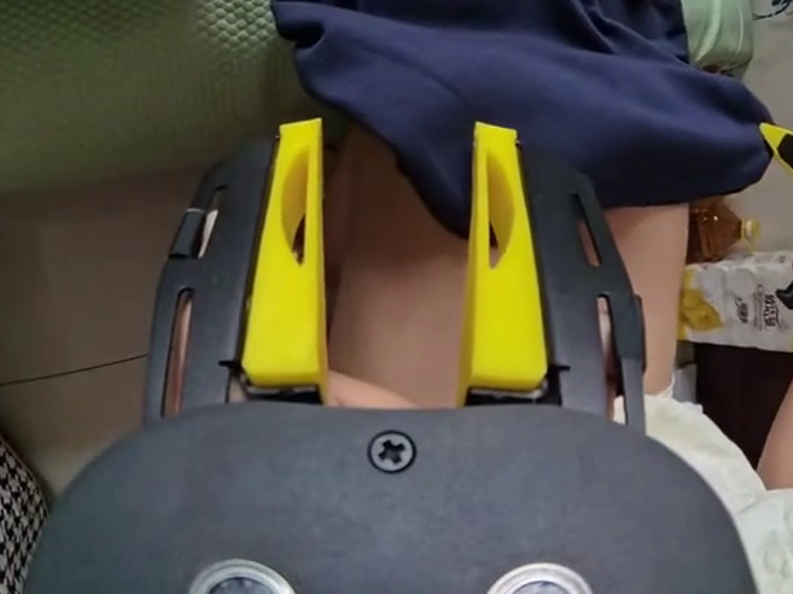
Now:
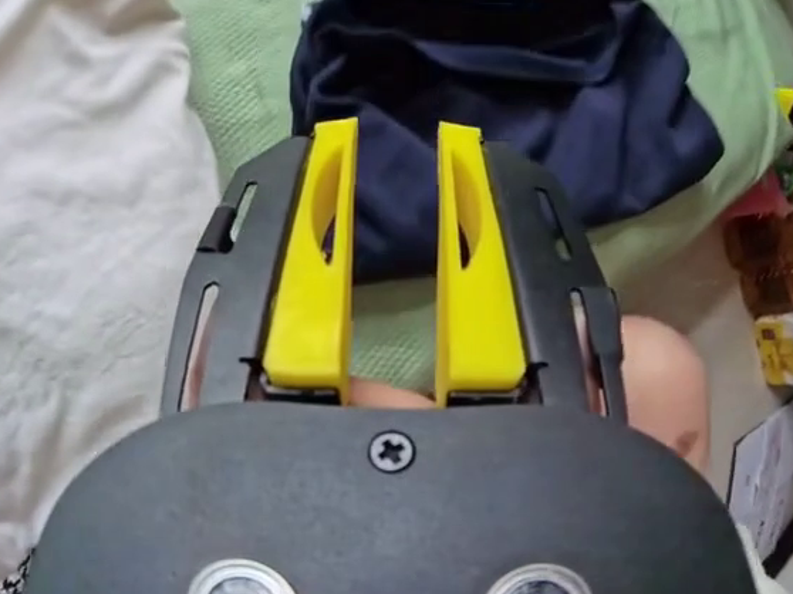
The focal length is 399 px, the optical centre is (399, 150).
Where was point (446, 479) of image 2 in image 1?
on the gripper
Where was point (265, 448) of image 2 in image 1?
on the gripper
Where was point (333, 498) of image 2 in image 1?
on the gripper
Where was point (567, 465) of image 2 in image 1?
on the gripper
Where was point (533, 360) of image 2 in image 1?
on the gripper
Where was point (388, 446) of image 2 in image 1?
on the gripper
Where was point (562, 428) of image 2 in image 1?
on the gripper
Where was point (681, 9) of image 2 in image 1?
out of view
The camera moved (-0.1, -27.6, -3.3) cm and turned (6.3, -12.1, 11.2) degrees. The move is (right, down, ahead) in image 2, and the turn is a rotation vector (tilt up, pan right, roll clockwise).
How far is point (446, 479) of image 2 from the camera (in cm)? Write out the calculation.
Match in image 1: it moves with the camera, so can't triangulate
Depth by eye ≈ 4.4 cm
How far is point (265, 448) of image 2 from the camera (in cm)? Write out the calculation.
Match in image 1: it moves with the camera, so can't triangulate
Depth by eye ≈ 4.6 cm
